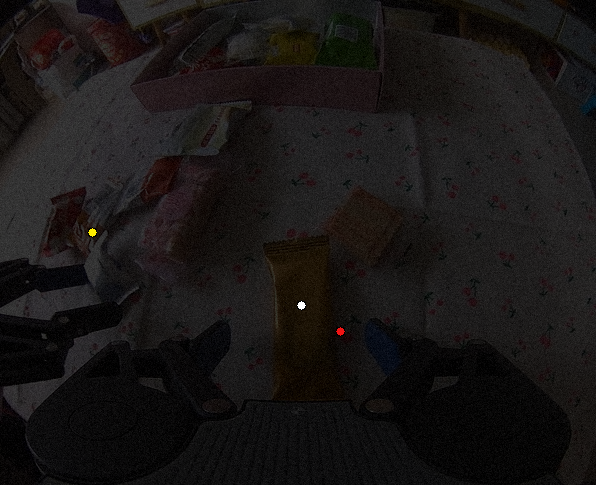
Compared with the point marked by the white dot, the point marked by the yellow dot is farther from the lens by 6.0 centimeters.
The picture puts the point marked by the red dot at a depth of 15.8 centimeters.
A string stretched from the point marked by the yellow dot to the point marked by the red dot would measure 21.9 centimeters.
